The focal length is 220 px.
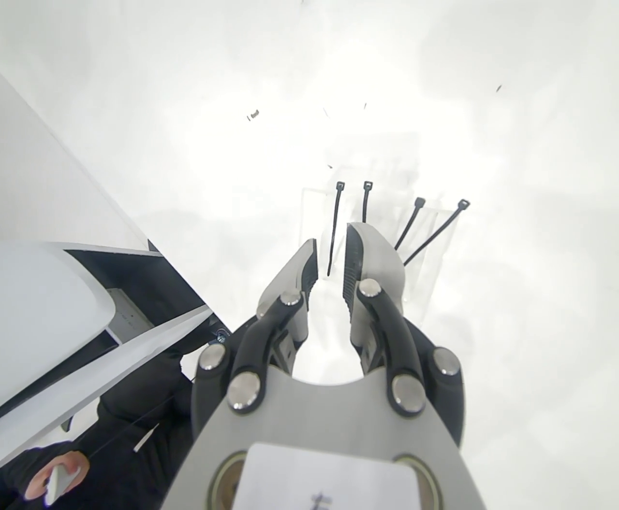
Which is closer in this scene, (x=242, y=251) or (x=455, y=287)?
(x=455, y=287)

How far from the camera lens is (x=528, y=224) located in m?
0.14

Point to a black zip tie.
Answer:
[335,217]

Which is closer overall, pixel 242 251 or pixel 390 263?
pixel 390 263

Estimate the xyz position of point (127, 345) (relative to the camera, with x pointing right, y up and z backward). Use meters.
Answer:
(-0.288, -0.153, -0.310)

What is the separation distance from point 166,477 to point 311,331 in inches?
34.82

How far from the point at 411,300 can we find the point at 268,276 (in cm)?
13.6

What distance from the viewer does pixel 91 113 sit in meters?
0.23

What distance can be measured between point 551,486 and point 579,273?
0.685 ft

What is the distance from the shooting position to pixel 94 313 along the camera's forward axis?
262 mm

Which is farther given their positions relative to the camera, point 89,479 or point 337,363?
point 89,479

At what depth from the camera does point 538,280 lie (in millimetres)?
146

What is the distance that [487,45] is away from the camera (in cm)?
12.0

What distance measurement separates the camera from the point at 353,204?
0.17 m

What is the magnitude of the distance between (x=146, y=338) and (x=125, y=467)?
0.62m

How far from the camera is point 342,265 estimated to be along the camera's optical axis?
188mm

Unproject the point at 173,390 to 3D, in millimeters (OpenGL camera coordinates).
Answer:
(-539, -531, -752)

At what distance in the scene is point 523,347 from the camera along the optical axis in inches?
6.37

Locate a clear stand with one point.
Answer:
(304, 213)
